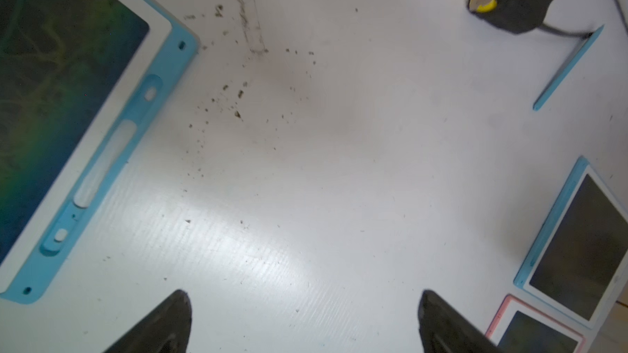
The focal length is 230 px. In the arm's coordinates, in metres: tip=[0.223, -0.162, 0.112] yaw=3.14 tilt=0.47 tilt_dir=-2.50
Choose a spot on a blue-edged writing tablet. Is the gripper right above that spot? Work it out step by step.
Blue-edged writing tablet: at (43, 107)
Where the gripper would land: (257, 214)
Offset right in the image ~ -0.117 m
Offset up in the image ~ 0.076 m
Image right, in the arm's axes = (cos(yaw), sin(yaw)) = (cos(3.14), sin(3.14)) = (-1.000, 0.002)
Image up, in the arm's axes = (-sin(yaw), cos(yaw)) = (-0.002, -1.000)
Move = offset right * image right + offset up * image up = -0.117 * (-1.000, 0.002) + 0.076 * (-0.002, -1.000) = (0.117, -0.076) m
Target = tip + move = (0.223, -0.162) + (0.117, -0.076) = (0.340, -0.238) m
Length of the move = sqrt(0.117**2 + (-0.076)**2) = 0.140 m
Lined up (within 0.02 m)? 0.140 >= 0.02, so no
